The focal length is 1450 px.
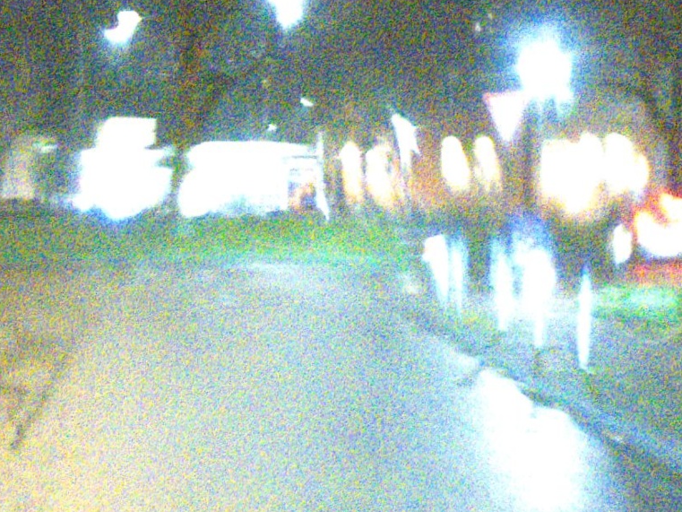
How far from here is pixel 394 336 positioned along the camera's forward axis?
1484 cm

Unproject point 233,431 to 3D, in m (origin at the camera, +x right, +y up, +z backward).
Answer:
(-0.68, -1.05, -9.15)

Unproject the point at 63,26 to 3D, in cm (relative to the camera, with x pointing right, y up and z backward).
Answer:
(-602, 474, -3119)

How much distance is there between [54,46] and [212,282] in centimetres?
600

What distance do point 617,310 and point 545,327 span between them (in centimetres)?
328

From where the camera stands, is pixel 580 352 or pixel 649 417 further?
pixel 580 352

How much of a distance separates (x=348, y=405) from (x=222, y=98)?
72.6 feet

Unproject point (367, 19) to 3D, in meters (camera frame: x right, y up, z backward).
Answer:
(0.60, 5.16, -32.95)

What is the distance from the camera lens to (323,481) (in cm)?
781

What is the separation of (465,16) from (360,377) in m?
12.4

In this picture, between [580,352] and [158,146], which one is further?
[158,146]

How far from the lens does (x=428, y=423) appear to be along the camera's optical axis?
957 cm

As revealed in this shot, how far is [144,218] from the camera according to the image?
3179 cm

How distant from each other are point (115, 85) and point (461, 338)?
18.4 metres

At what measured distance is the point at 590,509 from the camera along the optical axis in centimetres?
722

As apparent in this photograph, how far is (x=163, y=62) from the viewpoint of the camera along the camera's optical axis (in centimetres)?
3161

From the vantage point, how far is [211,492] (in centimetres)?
734

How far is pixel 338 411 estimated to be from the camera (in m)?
9.97

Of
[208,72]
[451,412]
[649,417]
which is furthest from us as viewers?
[208,72]

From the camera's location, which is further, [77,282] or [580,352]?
[77,282]

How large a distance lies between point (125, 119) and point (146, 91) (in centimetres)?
74

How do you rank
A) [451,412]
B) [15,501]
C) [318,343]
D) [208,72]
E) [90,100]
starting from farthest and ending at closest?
[208,72] → [90,100] → [318,343] → [451,412] → [15,501]

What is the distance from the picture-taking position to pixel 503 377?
1213cm
